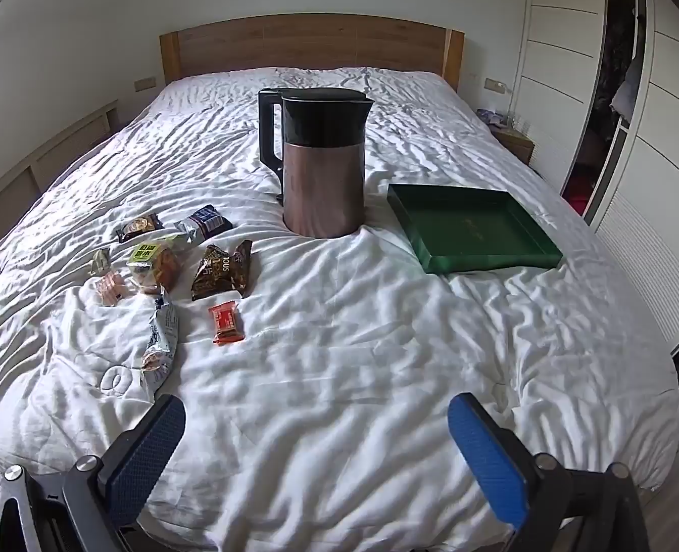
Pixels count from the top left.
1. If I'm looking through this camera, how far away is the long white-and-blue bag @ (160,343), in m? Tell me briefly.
Around 0.31 m.
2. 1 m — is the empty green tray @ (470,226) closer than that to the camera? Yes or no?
yes
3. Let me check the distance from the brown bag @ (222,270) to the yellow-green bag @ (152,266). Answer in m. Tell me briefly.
Best guess: 0.10 m.
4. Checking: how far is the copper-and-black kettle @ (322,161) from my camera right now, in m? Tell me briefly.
Depth: 0.44 m.
